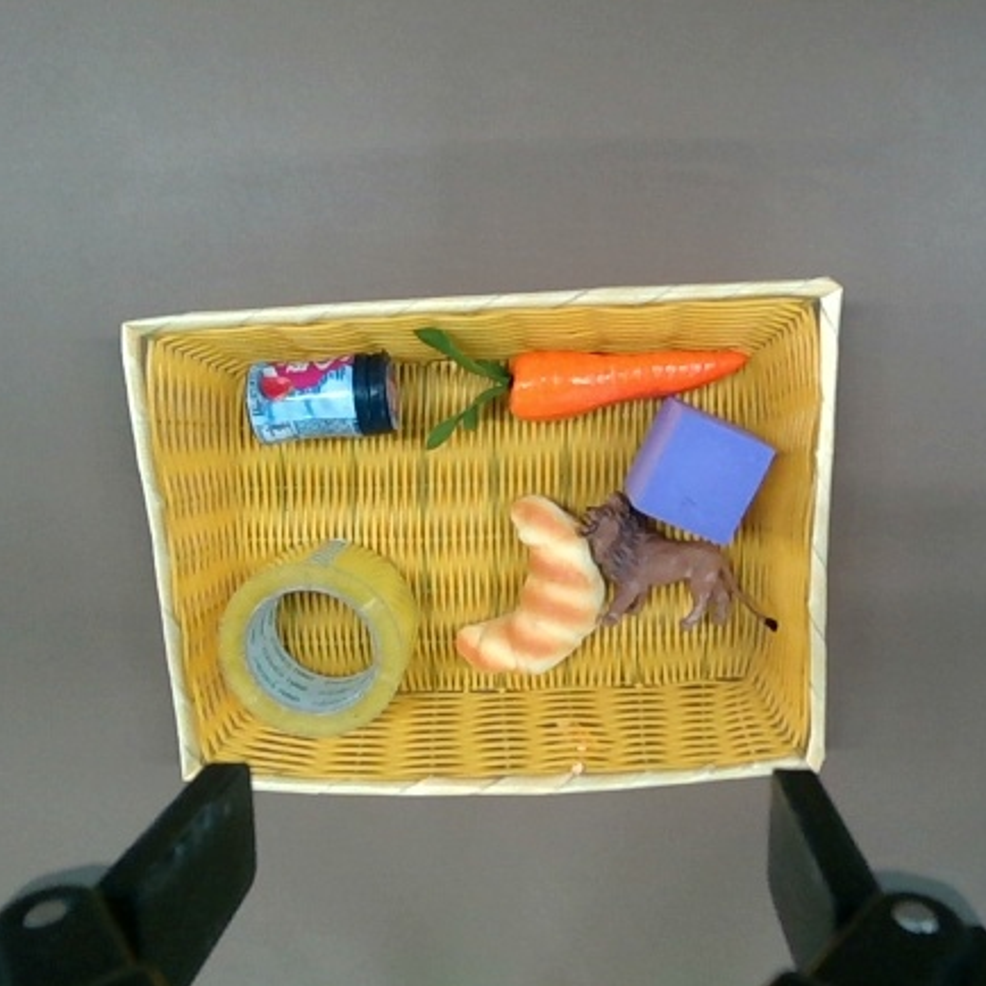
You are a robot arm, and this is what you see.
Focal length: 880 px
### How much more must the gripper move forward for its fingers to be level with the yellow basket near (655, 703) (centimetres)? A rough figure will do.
38 cm.

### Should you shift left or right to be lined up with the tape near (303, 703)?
Left.

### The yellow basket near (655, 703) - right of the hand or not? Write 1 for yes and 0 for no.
1

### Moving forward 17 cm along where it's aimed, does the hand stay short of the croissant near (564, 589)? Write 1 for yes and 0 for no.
1

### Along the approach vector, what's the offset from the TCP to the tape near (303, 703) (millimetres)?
363 mm.

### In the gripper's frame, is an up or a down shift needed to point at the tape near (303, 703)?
Down.

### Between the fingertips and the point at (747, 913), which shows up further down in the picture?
The point at (747, 913).

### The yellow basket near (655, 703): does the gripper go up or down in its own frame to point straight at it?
Down.

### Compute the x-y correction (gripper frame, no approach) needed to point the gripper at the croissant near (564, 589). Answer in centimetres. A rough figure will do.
1 cm to the right, 5 cm down.

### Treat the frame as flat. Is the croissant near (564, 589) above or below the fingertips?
Above.

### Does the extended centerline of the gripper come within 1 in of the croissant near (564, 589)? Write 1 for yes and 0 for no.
0

